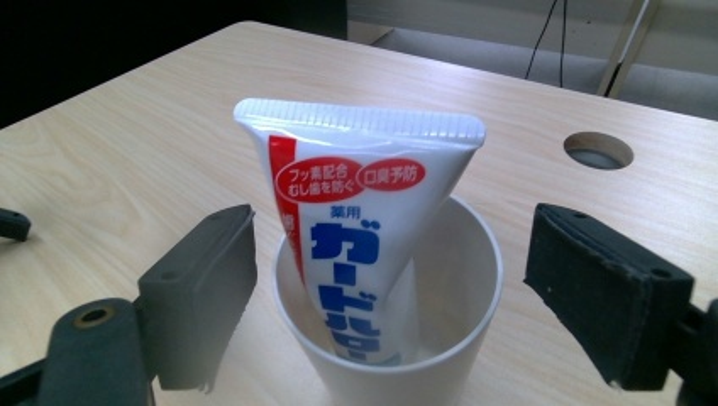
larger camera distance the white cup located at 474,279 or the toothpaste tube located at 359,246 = The white cup.
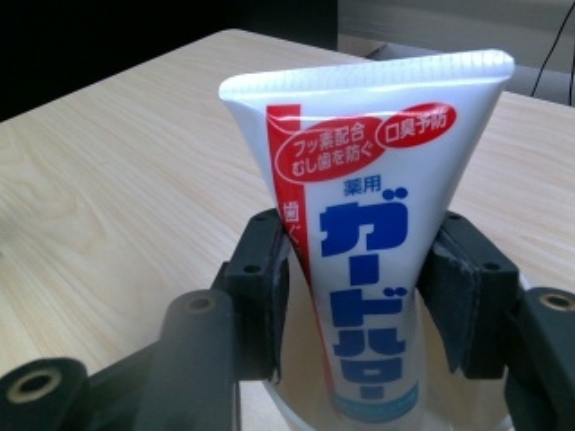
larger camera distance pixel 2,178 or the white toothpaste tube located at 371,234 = Pixel 2,178.
